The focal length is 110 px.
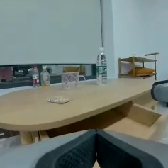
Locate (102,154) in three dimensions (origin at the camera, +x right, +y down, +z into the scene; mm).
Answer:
(17, 69, 93)

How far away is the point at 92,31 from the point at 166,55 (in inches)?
58.20

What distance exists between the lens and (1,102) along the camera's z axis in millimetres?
356

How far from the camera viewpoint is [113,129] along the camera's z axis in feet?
1.128

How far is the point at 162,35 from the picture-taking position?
1636 mm

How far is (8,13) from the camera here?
33.34 inches

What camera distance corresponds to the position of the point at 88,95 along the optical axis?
0.424 metres

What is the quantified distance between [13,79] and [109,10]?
161.1cm

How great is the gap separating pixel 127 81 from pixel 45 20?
3.544 feet

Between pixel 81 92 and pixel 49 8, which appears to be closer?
pixel 81 92

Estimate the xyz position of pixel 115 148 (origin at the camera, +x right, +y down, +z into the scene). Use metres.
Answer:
(0.024, 0.052, 0.076)

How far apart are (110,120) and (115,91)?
4.93 inches

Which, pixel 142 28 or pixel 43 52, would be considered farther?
pixel 142 28

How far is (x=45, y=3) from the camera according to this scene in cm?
103.4

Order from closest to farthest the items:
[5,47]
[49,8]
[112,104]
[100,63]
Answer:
1. [112,104]
2. [100,63]
3. [5,47]
4. [49,8]

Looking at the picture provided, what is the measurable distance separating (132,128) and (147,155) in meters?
0.319

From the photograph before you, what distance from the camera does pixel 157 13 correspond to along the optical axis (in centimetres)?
160.0

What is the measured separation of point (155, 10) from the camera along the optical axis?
161.0cm

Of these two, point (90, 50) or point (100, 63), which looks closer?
point (100, 63)

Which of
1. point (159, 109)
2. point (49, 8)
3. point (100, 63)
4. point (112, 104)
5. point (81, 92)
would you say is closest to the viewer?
point (112, 104)

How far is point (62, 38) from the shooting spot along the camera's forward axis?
1209mm

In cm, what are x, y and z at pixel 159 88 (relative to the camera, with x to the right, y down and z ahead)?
(11.6, 0.8, 14.2)

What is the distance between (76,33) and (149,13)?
1.727 m
